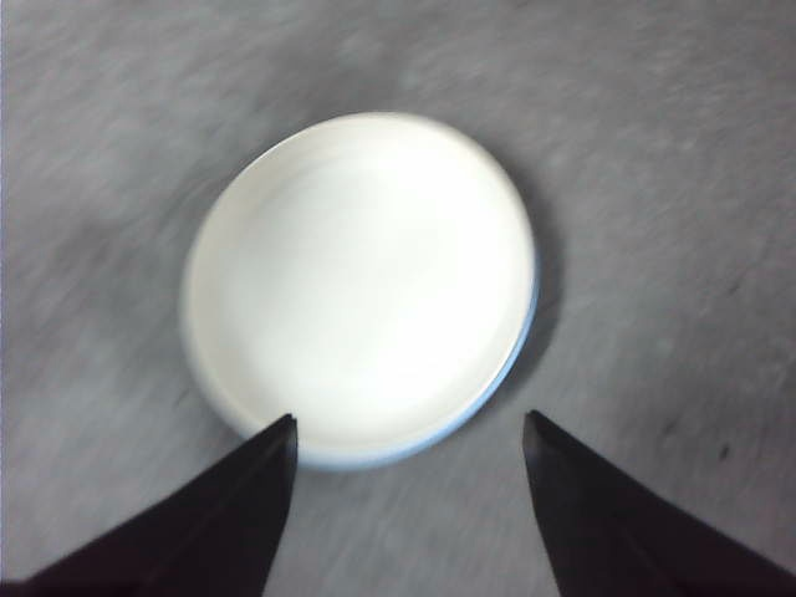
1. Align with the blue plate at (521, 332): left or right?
right
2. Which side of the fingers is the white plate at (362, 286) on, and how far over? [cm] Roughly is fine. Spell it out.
left: three centimetres
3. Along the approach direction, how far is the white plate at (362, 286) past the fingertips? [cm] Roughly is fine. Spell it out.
twenty-one centimetres
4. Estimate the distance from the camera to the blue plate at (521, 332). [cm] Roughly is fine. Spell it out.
twenty-eight centimetres
